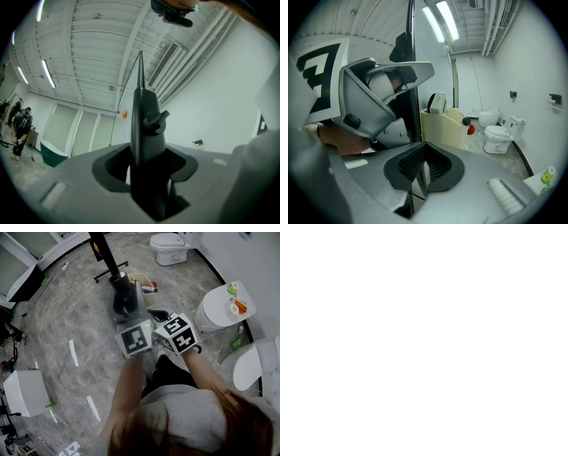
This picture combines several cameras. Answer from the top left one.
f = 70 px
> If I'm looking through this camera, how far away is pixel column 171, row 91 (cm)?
180.0 cm.
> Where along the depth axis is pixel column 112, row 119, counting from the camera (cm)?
273.8 cm.
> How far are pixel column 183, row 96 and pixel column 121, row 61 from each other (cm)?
172.0 cm.
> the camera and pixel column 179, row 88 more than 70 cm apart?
Yes.
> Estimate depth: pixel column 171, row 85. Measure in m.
1.522 m.
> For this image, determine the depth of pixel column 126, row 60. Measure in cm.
116.2 cm.
